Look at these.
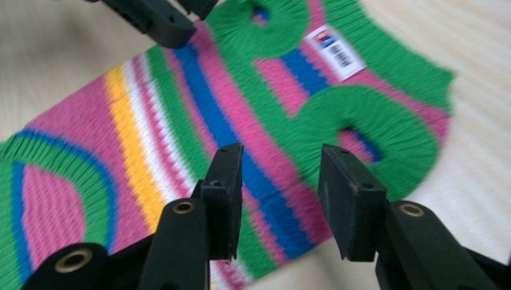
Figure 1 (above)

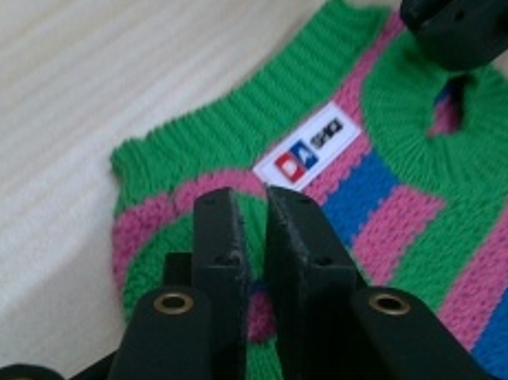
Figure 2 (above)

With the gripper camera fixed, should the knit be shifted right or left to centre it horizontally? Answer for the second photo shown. left
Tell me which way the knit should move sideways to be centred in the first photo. right
